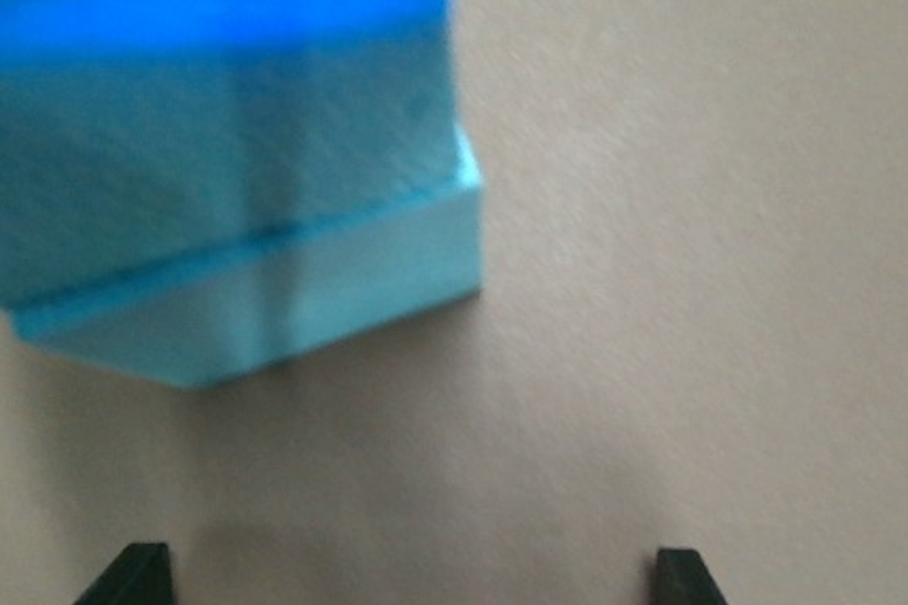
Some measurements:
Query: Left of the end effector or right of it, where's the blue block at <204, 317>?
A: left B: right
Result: A: left
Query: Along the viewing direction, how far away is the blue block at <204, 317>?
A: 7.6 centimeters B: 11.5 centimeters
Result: B: 11.5 centimeters
